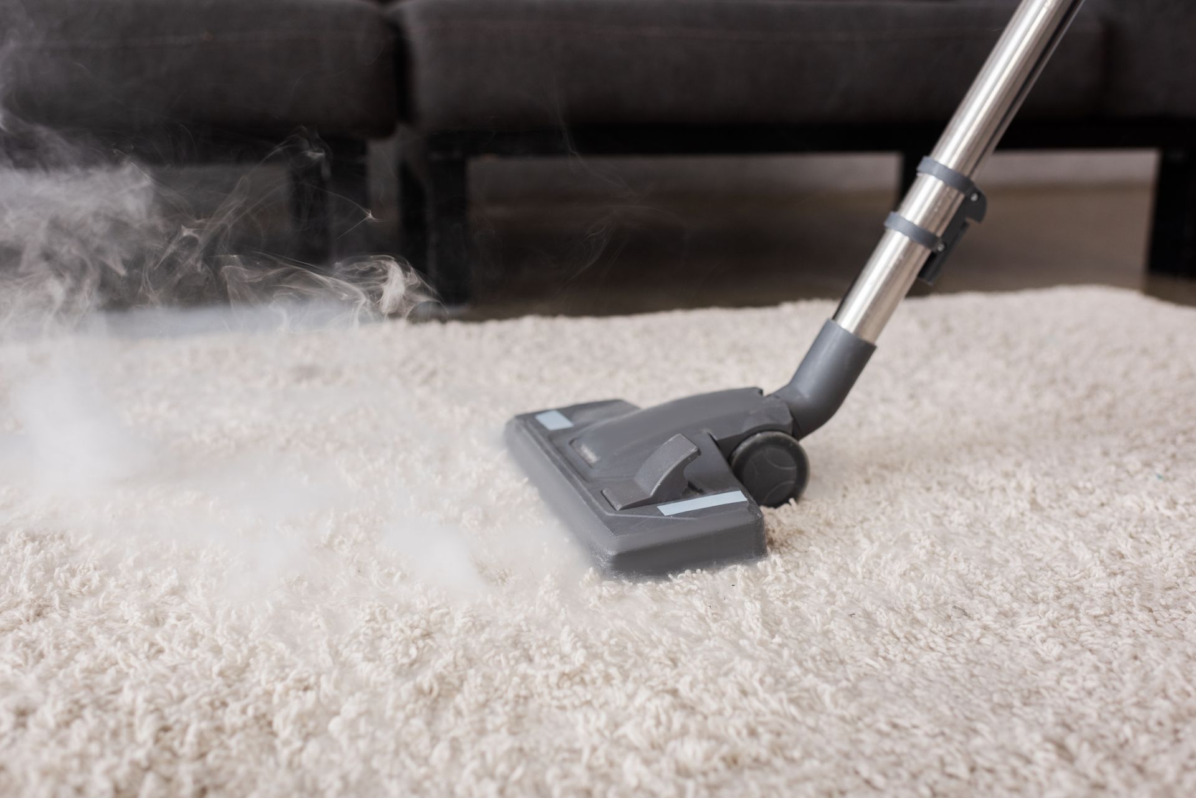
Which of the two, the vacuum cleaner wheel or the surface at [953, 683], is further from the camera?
I'd go with the vacuum cleaner wheel.
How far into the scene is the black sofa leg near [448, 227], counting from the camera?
Somewhere near 1.70m.
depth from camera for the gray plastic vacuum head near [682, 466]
The gray plastic vacuum head near [682, 466] sits about 0.97m away.
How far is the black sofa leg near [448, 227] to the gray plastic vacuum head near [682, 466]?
The distance is about 0.82m.
